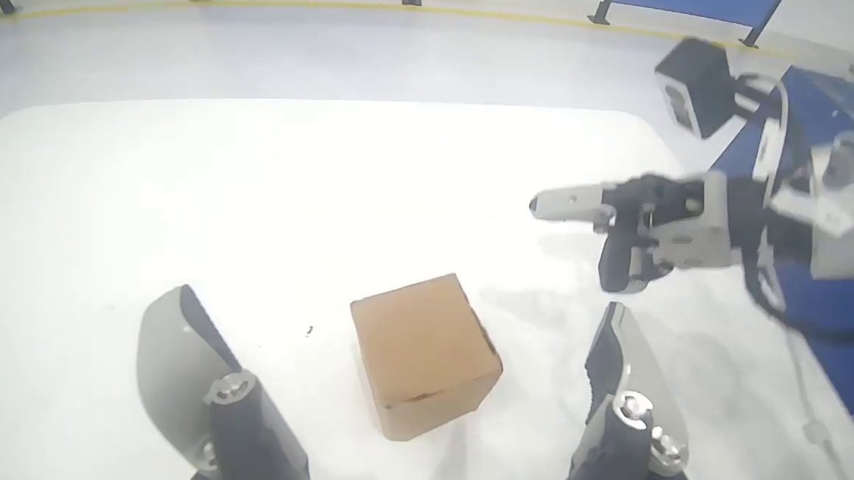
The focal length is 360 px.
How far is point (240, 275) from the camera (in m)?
0.346
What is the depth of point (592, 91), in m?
2.086
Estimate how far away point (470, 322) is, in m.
0.244
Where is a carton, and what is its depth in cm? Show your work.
Pixel: (423, 351)
Edge pixels: (366, 375), (489, 339)
Apparent size = sqrt((489 - 366)^2 + (375 - 339)^2) = 128 px
Actual size ≈ 8.3 cm
Depth = focal length * actual size / apparent size = 360 * 8.3 / 128 = 23.3 cm
